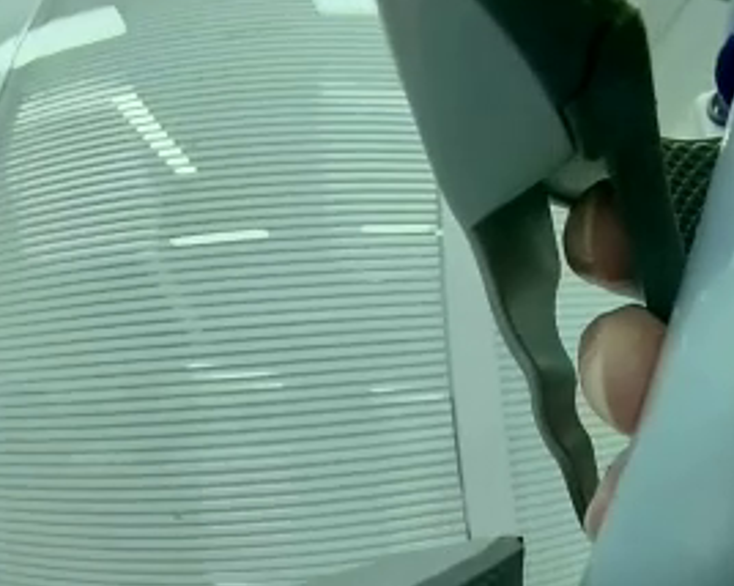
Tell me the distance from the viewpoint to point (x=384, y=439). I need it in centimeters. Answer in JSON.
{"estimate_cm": 75.3}
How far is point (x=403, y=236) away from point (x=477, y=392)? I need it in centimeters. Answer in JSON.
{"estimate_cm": 33.5}
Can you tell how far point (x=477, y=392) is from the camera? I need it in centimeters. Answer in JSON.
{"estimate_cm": 74.3}
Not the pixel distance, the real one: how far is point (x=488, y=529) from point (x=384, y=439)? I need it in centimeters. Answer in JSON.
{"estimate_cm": 25.8}
